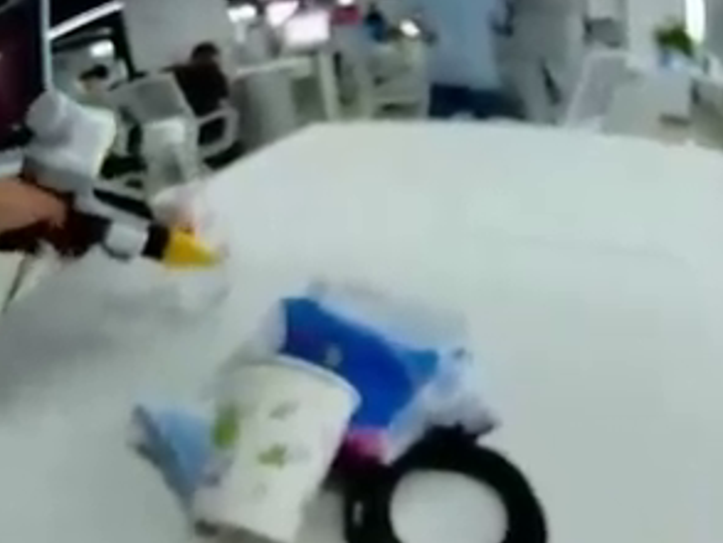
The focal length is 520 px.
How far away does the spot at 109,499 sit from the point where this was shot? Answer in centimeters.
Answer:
I'd say 27.1 cm.
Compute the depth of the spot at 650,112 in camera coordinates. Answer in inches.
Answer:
Approximately 109.7 in.
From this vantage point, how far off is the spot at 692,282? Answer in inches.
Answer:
The depth is 17.4 in.
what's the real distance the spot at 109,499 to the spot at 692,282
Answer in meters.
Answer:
0.527 m
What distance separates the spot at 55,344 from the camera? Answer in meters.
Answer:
I'd estimate 0.449 m.
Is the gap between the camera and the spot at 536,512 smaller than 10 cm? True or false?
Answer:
false
